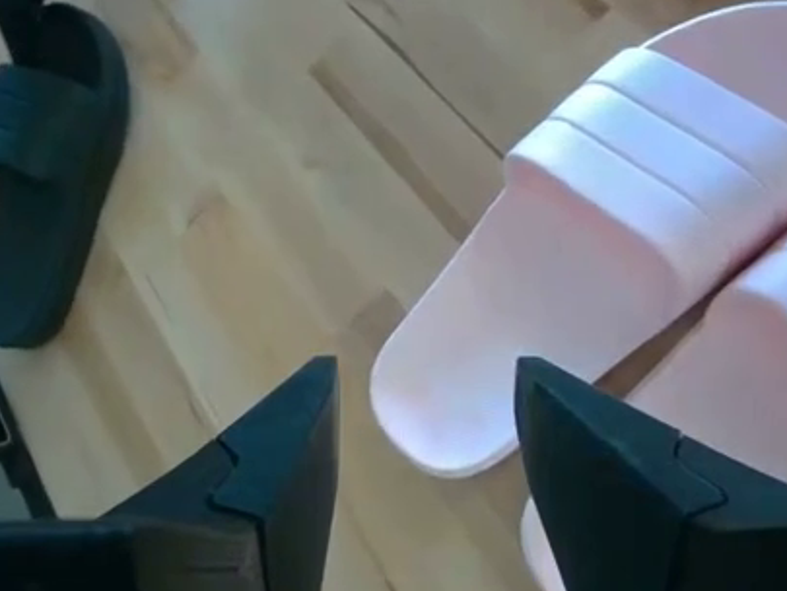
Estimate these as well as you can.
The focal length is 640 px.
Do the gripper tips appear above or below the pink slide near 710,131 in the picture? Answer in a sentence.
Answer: In the picture, the gripper tips are below the pink slide near 710,131.
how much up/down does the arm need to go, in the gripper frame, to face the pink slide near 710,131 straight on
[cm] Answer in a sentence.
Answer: The up/down move of the end effector in its own frame that lines it up with the pink slide near 710,131 is 2.5cm up.
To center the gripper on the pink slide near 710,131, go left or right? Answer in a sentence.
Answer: To center on the pink slide near 710,131, the arm must translate right.
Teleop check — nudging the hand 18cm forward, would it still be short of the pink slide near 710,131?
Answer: no
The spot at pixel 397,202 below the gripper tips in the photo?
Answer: No.
